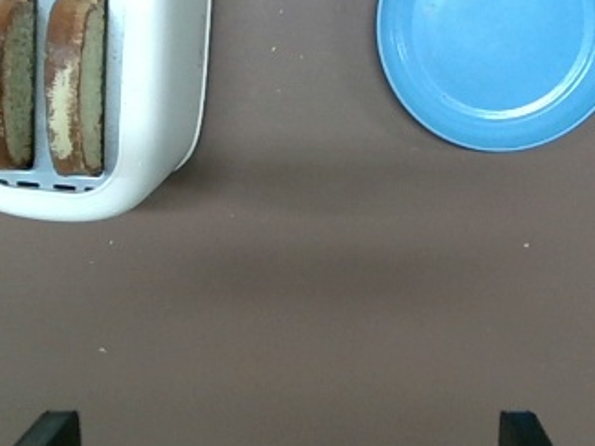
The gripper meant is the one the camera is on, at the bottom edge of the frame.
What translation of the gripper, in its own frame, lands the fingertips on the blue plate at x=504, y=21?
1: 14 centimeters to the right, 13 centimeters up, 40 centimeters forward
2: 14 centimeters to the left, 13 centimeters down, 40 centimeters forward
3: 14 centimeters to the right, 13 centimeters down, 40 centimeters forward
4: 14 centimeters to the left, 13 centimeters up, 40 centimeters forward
1
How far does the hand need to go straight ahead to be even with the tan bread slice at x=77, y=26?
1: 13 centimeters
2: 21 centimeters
2
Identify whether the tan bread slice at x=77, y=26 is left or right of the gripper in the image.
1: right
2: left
2
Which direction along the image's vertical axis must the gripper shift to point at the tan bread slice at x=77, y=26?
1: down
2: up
2
